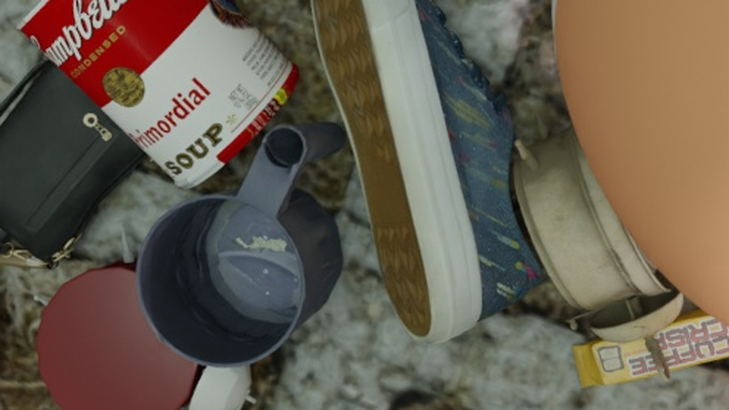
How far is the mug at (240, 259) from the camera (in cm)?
68.1
